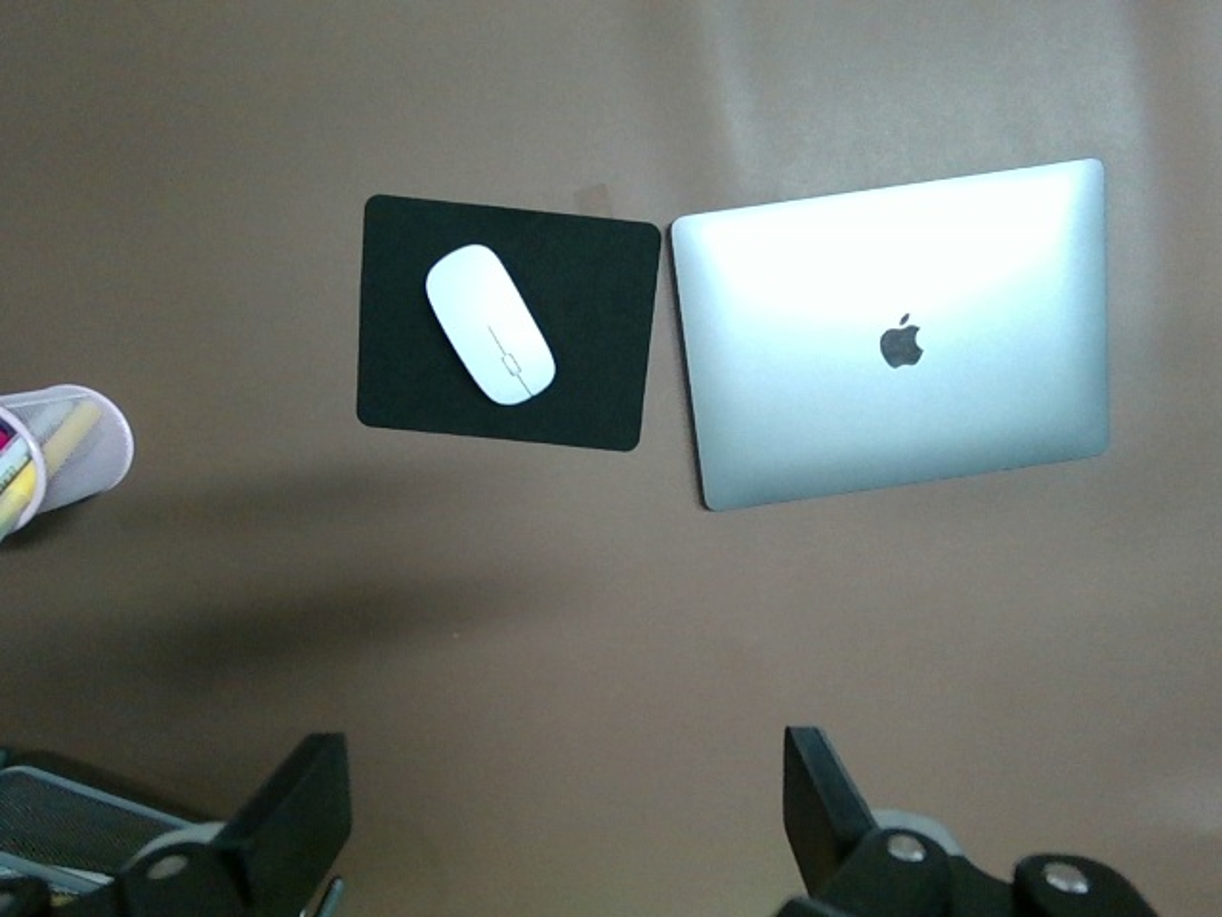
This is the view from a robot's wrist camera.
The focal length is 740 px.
Query: To pick up the silver-grey laptop, how wide is it across?
(A) 7.1 cm (B) 12.2 cm (C) 20.9 cm (D) 35.7 cm
Result: (C) 20.9 cm
Query: how long the silver-grey laptop in real life
(A) 30.1 cm (B) 16.0 cm
Result: (A) 30.1 cm
Query: Depth of the silver-grey laptop from the viewer?
(A) 52.5 cm (B) 30.8 cm
Result: (A) 52.5 cm
